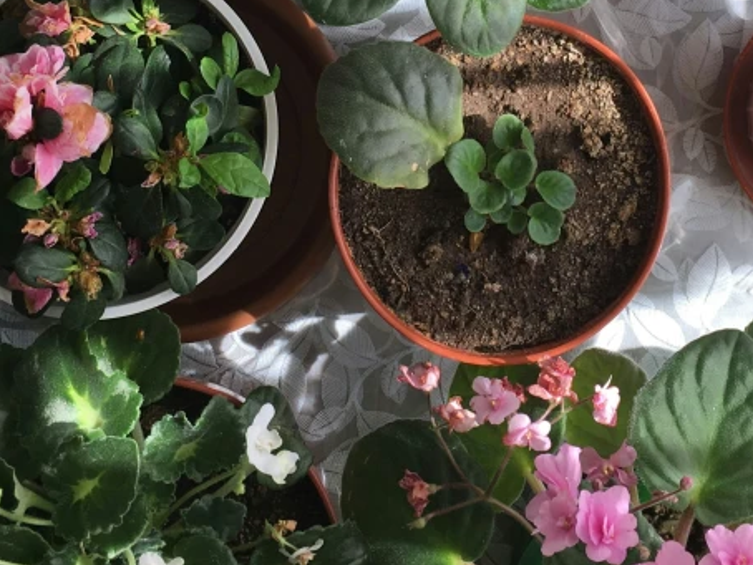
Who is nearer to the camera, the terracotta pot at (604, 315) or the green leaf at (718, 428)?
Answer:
the green leaf
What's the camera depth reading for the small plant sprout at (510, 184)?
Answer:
0.580 meters
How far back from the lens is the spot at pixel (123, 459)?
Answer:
0.492 meters
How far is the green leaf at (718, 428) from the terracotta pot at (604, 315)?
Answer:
0.091 meters
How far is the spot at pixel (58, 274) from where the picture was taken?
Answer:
0.530 meters
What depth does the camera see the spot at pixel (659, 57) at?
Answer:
0.656 meters
